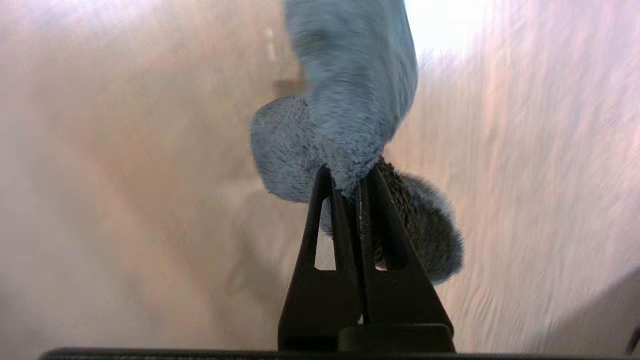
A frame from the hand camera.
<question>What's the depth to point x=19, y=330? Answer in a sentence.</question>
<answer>Point x=19, y=330 lies at roughly 0.405 metres from the camera.</answer>
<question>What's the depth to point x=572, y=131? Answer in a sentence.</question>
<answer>Point x=572, y=131 lies at roughly 0.300 metres from the camera.</answer>
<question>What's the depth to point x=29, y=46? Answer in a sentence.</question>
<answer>Point x=29, y=46 lies at roughly 0.255 metres from the camera.</answer>
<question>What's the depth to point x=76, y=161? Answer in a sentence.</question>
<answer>Point x=76, y=161 lies at roughly 0.300 metres from the camera.</answer>
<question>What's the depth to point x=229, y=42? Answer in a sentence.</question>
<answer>Point x=229, y=42 lies at roughly 0.257 metres from the camera.</answer>
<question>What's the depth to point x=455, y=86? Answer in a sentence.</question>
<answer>Point x=455, y=86 lies at roughly 0.279 metres from the camera.</answer>
